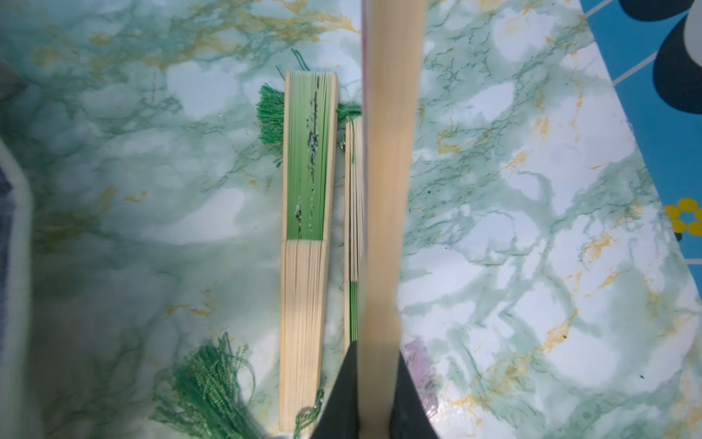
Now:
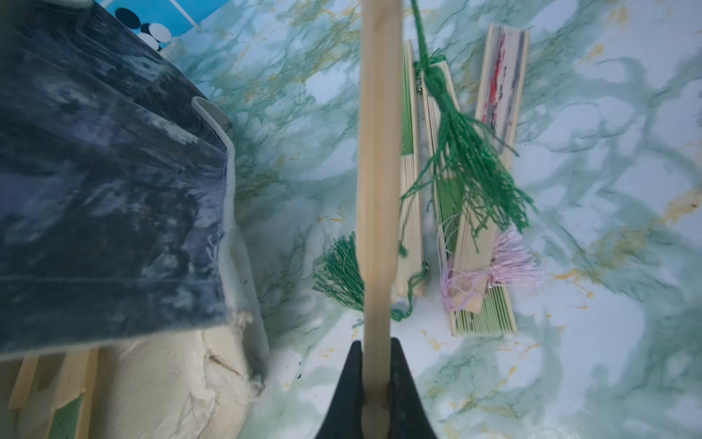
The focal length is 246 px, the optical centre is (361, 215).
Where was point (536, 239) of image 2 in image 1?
[441, 360]
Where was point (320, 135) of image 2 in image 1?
[188, 171]
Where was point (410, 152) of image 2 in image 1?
[318, 237]
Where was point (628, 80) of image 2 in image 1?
[539, 199]
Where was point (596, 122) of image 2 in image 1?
[509, 237]
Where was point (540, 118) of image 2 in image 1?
[464, 220]
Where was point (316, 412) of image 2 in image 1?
out of view
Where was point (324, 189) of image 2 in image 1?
[187, 262]
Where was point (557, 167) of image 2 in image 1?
[470, 280]
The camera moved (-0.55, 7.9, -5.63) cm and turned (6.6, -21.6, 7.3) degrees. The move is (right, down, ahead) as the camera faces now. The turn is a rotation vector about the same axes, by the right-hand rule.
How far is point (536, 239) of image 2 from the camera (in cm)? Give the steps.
Same point in image 1: (441, 360)
Lens distortion: small, but non-square pixels can throw off triangulation
Depth by eye ≈ 17.5 cm
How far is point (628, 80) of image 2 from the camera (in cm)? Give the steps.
Same point in image 1: (539, 199)
Lens distortion: small, but non-square pixels can throw off triangulation
Depth by eye ≈ 18.3 cm
